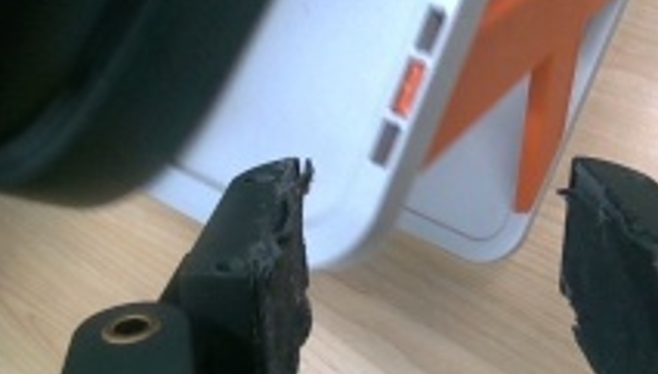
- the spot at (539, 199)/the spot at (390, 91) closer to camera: spot at (390, 91)
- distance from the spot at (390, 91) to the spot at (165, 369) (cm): 10.0
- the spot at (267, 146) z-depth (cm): 16.8
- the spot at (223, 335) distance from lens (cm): 7.4
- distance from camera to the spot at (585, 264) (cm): 9.3
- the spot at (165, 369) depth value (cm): 6.5
